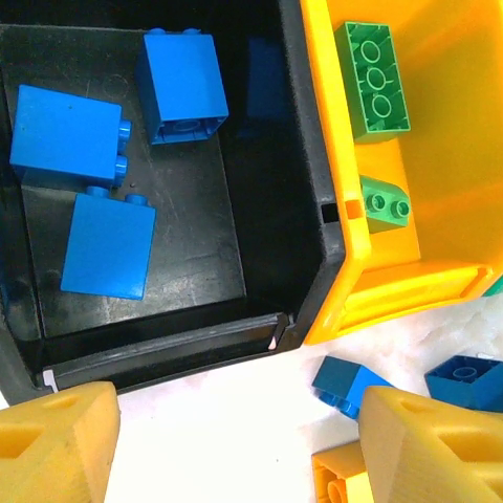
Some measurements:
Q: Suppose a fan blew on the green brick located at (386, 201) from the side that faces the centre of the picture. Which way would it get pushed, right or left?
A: Right
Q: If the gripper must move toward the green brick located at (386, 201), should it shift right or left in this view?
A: Right
